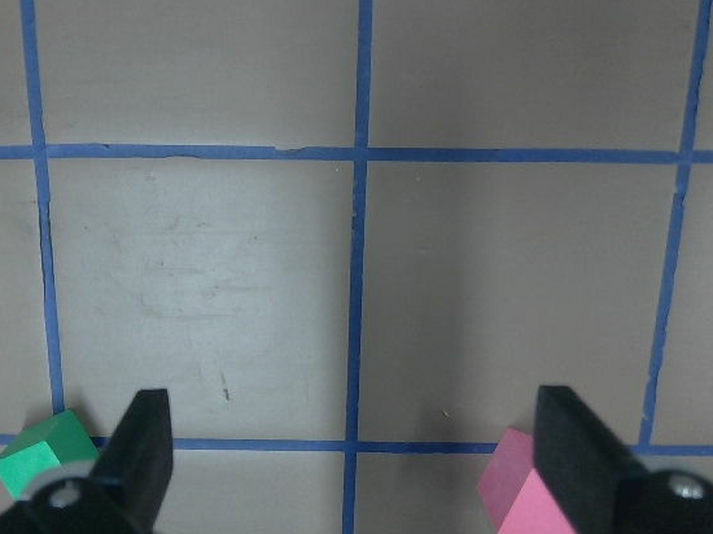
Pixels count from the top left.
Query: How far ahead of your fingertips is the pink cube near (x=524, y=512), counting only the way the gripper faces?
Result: approx. 10in
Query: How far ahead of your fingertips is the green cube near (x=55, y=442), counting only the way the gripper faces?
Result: approx. 11in
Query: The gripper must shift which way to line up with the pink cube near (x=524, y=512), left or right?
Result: right
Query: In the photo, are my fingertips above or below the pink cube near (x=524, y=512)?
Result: above
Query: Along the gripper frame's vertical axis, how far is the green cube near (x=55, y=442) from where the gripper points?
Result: 7in down
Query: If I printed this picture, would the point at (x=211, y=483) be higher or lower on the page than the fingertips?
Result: lower
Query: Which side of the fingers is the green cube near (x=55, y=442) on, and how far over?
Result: 8in left
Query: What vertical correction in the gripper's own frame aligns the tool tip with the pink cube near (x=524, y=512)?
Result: 8in down
